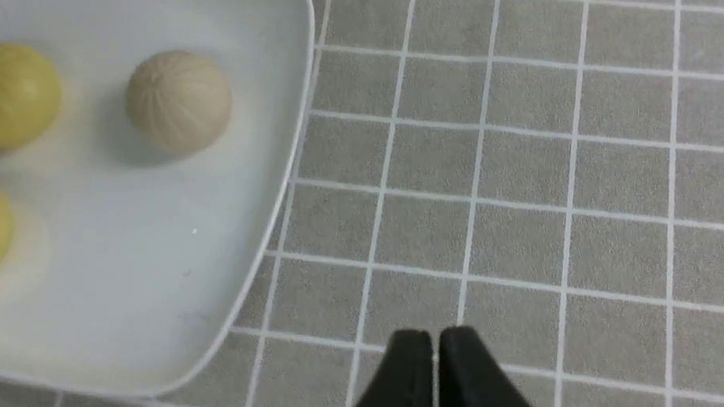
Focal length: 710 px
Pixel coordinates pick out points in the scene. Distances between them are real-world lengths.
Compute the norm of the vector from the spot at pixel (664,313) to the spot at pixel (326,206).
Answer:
~178 mm
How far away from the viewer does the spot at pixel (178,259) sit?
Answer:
~379 mm
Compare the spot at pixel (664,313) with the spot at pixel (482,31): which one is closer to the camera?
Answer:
the spot at pixel (664,313)
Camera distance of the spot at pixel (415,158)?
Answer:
~384 mm
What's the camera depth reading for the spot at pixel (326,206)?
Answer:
~384 mm
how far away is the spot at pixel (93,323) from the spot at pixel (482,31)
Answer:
~260 mm
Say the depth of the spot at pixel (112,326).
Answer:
~373 mm
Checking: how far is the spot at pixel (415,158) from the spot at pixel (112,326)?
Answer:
~178 mm
